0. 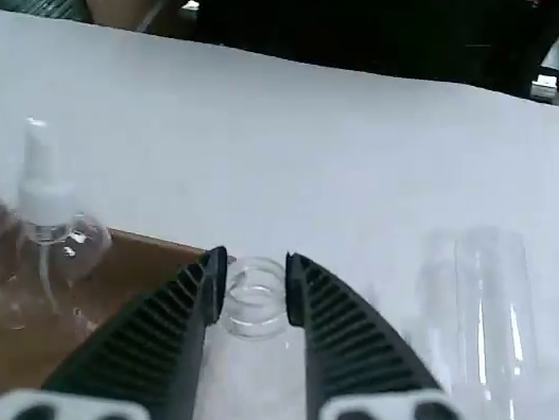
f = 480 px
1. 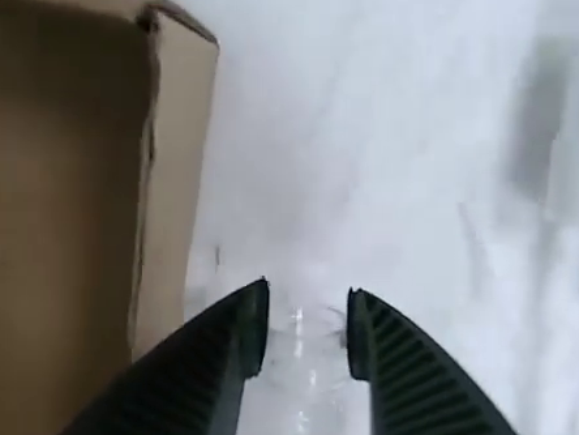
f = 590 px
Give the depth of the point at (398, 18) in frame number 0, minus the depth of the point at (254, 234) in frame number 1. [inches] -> 12.2
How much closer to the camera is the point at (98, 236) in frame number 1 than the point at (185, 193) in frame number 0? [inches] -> 7.9
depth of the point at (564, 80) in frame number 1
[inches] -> 5.5
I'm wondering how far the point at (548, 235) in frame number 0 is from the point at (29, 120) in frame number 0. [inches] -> 16.2
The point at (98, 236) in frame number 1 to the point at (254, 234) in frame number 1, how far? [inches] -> 1.6
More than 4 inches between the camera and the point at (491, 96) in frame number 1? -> yep
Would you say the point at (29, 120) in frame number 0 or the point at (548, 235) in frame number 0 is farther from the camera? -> point at (29, 120) in frame number 0
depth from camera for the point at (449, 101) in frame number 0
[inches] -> 16.4
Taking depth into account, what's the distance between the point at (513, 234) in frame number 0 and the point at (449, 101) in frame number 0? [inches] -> 5.3
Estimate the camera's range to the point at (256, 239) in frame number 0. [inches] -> 13.1
